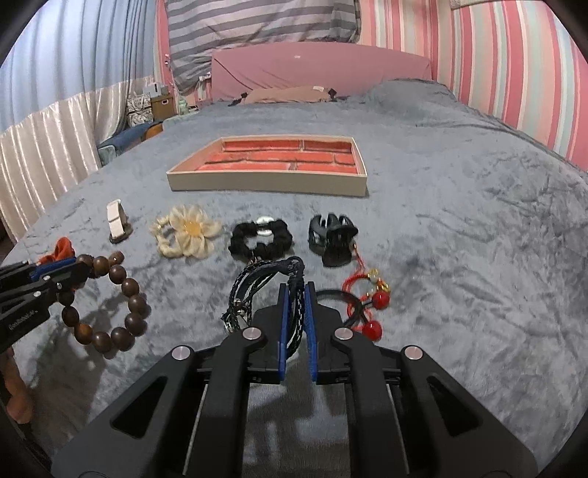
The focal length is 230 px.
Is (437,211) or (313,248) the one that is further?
(437,211)

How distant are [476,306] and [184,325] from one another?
0.275 m

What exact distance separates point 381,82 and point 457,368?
1900 mm

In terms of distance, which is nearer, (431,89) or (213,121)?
(213,121)

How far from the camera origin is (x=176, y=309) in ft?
0.584

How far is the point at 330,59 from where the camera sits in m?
1.487

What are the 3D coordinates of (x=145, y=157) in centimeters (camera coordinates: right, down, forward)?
(-47.2, -24.1, 58.0)

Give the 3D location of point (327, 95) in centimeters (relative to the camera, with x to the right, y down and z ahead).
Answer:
(25.9, -108.4, 152.7)

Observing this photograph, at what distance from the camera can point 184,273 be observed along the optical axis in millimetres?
211

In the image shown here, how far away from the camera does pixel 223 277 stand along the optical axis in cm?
20.8

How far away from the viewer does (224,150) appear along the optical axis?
534 mm

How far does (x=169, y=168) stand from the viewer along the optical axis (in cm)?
46.7

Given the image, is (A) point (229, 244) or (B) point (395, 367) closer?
(B) point (395, 367)

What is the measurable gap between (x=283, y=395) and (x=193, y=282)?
13.4cm

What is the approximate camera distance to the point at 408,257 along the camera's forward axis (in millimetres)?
223

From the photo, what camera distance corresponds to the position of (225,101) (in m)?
1.638

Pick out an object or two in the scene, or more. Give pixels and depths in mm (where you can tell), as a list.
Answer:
- black scrunchie (261, 239)
- red-bead hair tie (381, 299)
- cream flower scrunchie (187, 235): 222 mm
- black braided bracelet (257, 287)

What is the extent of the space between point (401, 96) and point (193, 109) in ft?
6.057
